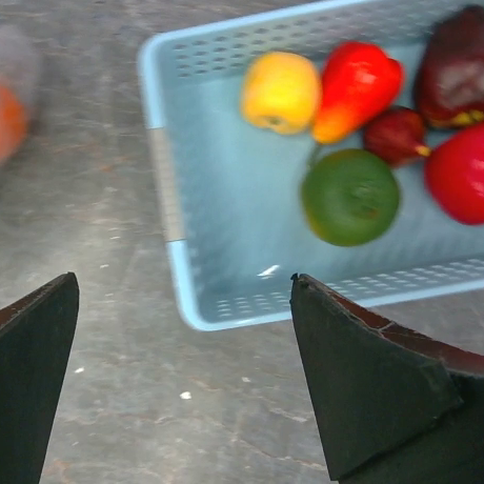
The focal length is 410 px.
<question>From the yellow fruit at (280, 99) to the green lime at (350, 195): what is the 3D move in camera-relative left/right, up/down and forward/back? [centimeters]</question>
<answer>right by 5.1 cm, then down by 7.2 cm, then back by 0.3 cm</answer>
<question>Check this for me: is the yellow fruit at (280, 99) narrower than 3 cm?</question>
<answer>no</answer>
<question>Is the green lime at (350, 195) too wide relative to a 5 cm gripper opening?</question>
<answer>yes</answer>
